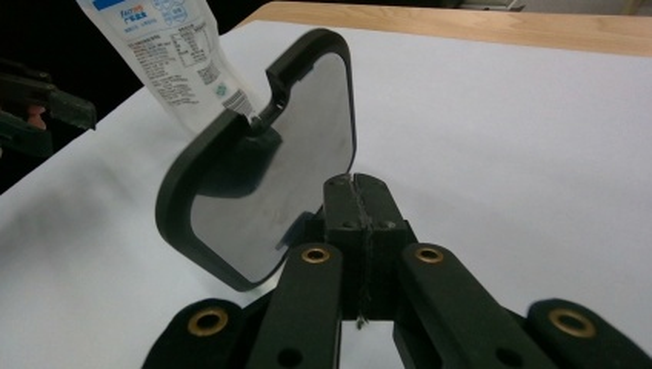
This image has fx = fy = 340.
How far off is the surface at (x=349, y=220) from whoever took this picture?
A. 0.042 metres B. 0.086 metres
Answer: B.
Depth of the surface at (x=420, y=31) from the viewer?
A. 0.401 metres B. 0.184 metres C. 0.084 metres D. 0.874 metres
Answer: A.
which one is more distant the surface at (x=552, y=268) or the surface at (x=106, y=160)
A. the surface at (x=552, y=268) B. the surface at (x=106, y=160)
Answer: B.
